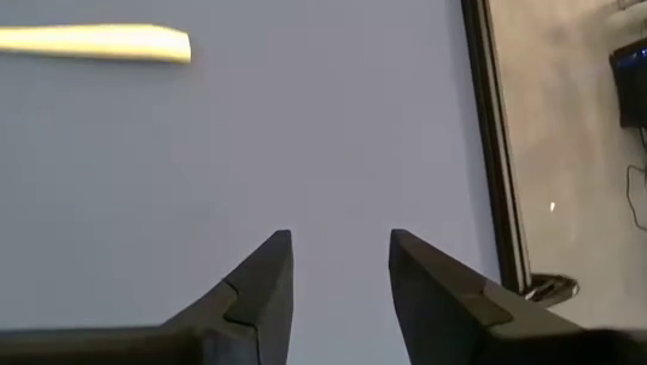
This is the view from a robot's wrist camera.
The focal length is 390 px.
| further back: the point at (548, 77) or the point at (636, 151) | The point at (636, 151). |
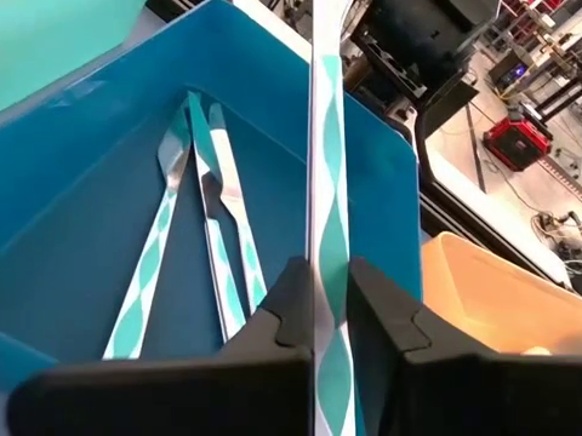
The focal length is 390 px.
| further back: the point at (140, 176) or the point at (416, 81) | The point at (416, 81). |
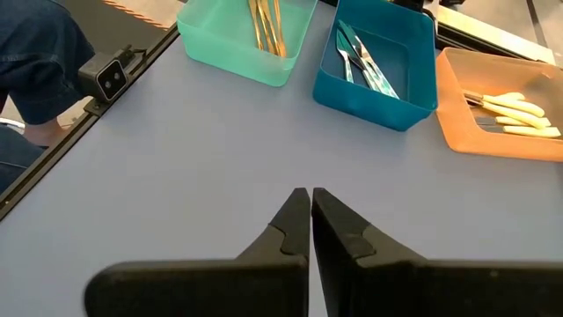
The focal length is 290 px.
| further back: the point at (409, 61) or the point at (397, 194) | The point at (409, 61). |
